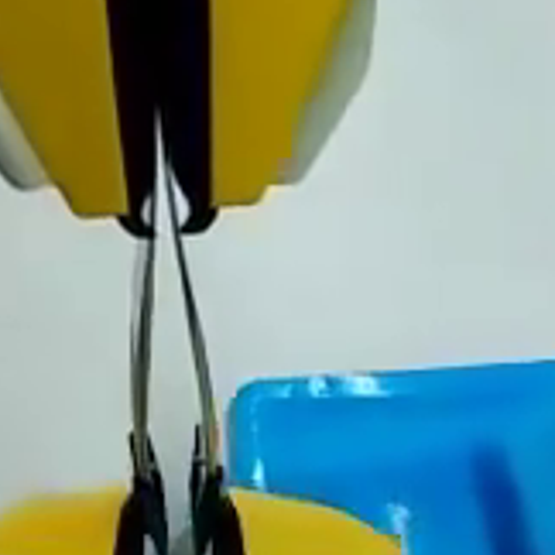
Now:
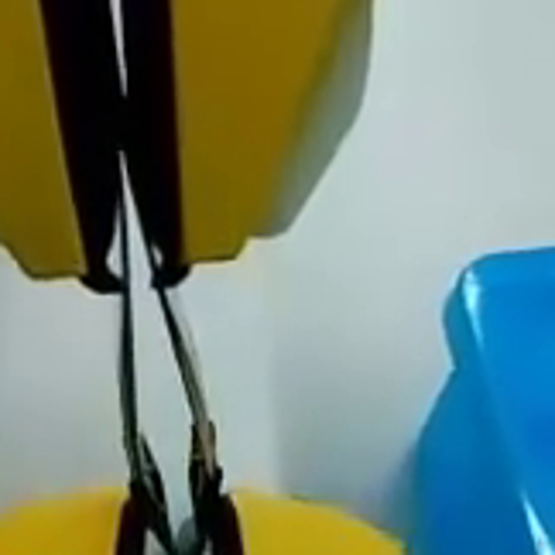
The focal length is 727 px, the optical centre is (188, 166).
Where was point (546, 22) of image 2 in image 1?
[388, 153]
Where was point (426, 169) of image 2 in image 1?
[264, 286]
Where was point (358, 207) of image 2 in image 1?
[209, 315]
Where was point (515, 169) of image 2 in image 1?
[334, 288]
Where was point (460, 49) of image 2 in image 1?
[310, 180]
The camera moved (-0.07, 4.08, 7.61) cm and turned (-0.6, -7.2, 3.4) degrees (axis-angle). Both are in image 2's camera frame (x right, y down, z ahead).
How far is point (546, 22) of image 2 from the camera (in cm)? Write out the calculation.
In image 1: (388, 153)
Lens distortion: too large to triangulate
Depth by eye: about 26.4 cm
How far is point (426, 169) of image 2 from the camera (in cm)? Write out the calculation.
In image 1: (264, 286)
Lens distortion: too large to triangulate
Depth by eye: about 20.3 cm
